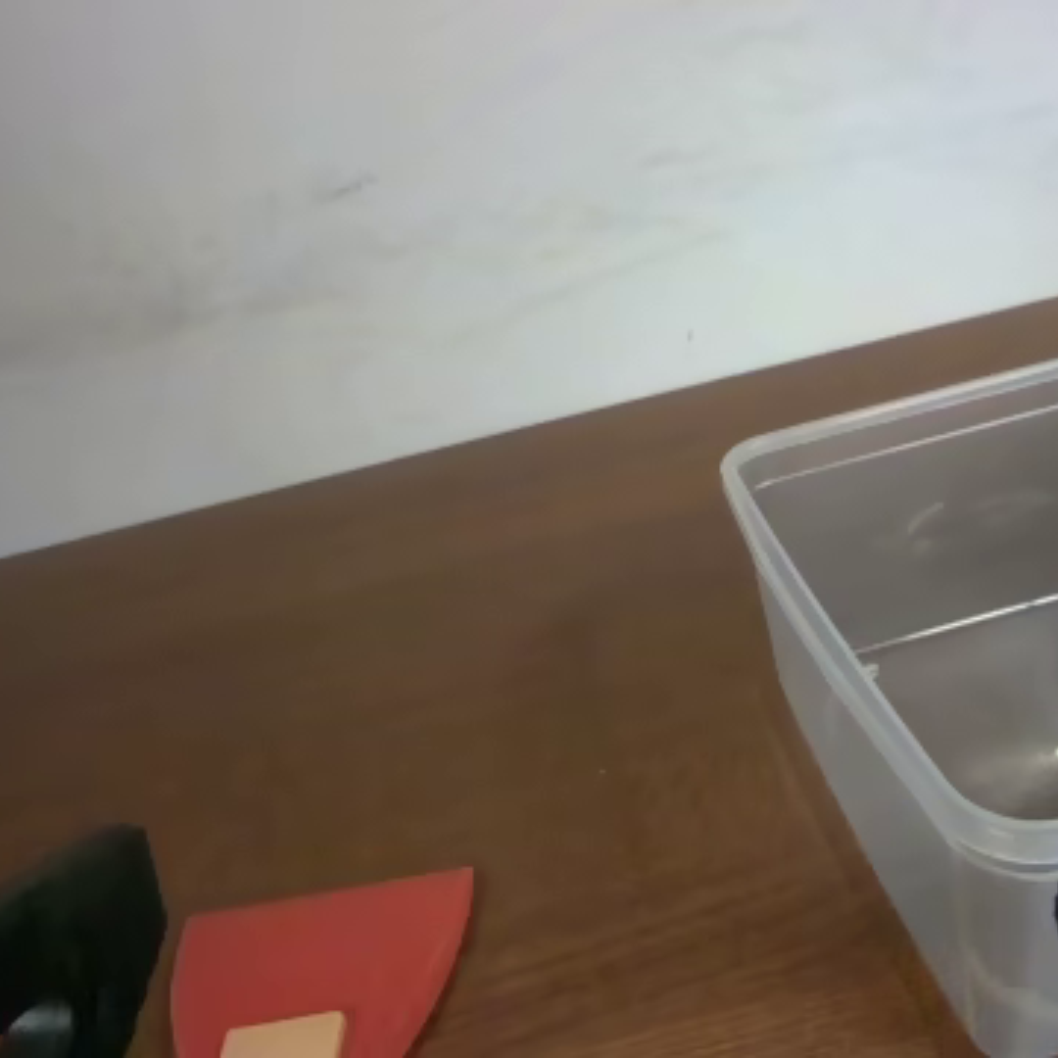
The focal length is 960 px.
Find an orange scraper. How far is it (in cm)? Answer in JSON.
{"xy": [342, 953], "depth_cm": 29.0}
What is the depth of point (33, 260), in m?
0.530
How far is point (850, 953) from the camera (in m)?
0.267
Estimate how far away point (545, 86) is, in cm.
54.0
